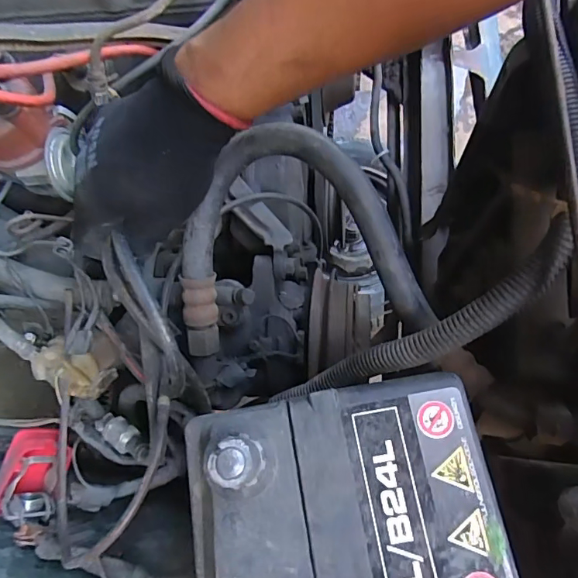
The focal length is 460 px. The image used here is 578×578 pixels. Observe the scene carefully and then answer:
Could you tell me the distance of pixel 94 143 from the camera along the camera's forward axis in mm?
292

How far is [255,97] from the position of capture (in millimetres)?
253

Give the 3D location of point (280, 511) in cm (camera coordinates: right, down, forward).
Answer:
(-0.4, 8.8, 18.1)

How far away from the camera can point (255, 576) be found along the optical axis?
0.175m

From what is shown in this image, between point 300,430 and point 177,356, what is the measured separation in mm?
129

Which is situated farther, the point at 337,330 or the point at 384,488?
the point at 337,330

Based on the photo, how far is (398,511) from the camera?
0.579ft

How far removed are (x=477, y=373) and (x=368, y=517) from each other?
0.154 metres

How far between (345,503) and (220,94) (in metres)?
0.208

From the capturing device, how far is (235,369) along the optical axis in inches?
14.61

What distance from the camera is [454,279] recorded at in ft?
1.415

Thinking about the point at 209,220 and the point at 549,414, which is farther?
the point at 209,220

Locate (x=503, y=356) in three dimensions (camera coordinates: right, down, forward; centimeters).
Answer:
(13.7, 4.3, 29.5)

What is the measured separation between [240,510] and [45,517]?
0.876ft

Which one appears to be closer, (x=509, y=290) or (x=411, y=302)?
(x=509, y=290)

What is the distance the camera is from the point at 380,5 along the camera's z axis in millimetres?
220

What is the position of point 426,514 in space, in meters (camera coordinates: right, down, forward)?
(0.053, 0.086, 0.176)

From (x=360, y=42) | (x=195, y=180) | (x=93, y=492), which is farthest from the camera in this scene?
(x=93, y=492)

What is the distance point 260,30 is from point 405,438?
0.683ft

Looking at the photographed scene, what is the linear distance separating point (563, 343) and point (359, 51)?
0.212m

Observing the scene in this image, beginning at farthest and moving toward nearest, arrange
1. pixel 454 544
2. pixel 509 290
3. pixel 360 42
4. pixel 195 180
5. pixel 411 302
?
pixel 411 302 → pixel 195 180 → pixel 509 290 → pixel 360 42 → pixel 454 544

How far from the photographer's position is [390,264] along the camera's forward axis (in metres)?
0.316

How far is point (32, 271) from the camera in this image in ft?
1.294
